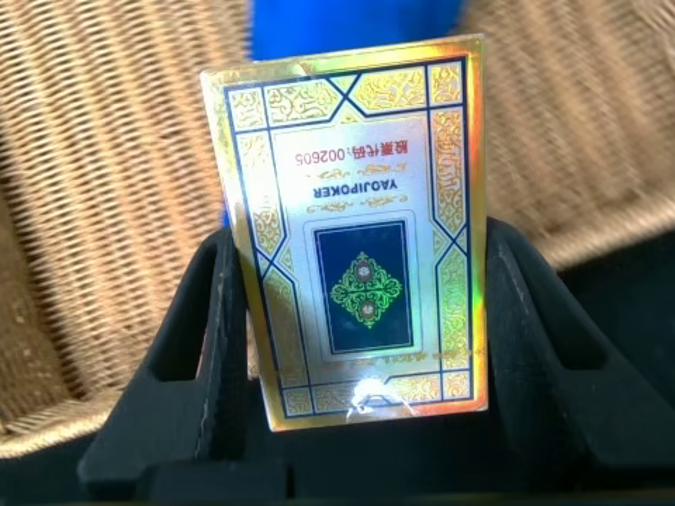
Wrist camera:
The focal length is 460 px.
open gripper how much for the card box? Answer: 2.3 inches, roughly.
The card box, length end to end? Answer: Approximately 3.6 inches.
